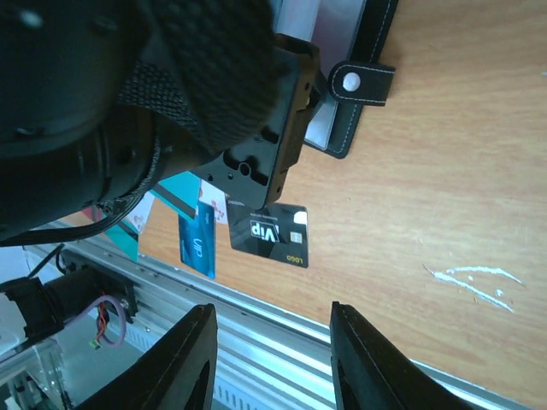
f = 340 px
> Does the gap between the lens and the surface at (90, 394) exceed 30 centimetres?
yes
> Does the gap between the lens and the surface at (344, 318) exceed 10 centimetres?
no
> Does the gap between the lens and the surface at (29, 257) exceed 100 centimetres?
no
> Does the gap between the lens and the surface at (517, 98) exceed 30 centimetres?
no
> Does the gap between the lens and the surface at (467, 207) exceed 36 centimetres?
no
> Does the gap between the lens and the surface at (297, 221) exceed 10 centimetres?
yes
